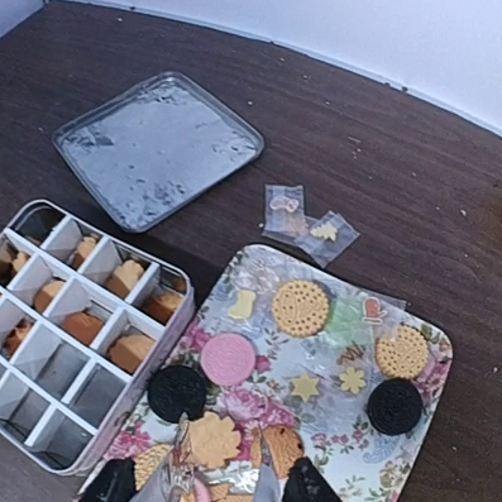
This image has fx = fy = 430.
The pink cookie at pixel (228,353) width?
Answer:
4.4 cm
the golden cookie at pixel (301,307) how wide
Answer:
4.7 cm
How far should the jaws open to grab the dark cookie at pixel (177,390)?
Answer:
4.3 cm
